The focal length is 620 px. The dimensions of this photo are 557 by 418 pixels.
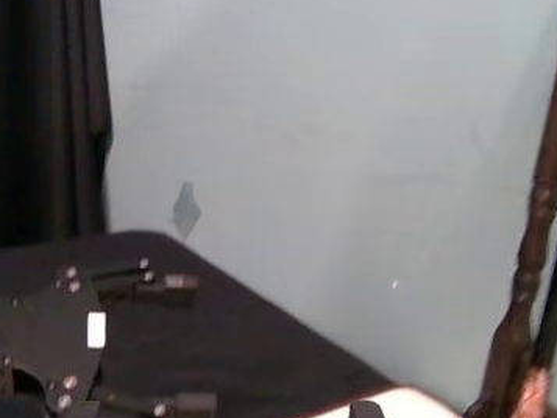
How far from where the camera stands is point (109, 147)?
3.114 feet

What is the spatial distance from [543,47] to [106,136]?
2.231ft

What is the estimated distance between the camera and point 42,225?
90.7 cm

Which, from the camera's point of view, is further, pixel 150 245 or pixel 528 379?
pixel 150 245

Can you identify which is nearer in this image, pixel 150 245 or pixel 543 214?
pixel 543 214

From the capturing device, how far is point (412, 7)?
0.486 metres

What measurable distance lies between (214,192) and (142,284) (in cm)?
40.6

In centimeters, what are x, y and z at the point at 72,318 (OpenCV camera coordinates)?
(-9.6, 5.2, 27.7)

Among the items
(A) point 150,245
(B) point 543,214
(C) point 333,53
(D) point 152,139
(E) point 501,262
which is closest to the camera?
(B) point 543,214

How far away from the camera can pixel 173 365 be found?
489 mm

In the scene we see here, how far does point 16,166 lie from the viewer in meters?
0.912

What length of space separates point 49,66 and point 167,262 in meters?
0.376

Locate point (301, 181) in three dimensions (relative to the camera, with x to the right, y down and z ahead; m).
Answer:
(0.021, -0.026, 0.592)

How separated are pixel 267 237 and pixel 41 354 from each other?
400 millimetres

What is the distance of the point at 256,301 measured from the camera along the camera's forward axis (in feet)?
1.914

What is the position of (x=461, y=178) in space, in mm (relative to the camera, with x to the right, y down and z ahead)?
(129, -21, 457)

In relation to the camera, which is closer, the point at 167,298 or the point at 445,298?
the point at 167,298

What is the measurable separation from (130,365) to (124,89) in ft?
1.683

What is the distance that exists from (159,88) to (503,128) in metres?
0.489

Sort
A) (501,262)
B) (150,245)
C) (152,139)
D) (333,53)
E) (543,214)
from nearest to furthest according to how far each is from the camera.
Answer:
(543,214)
(501,262)
(333,53)
(150,245)
(152,139)

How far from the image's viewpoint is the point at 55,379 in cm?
24.9

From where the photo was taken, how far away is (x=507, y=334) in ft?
1.037

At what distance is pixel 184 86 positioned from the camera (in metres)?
0.750
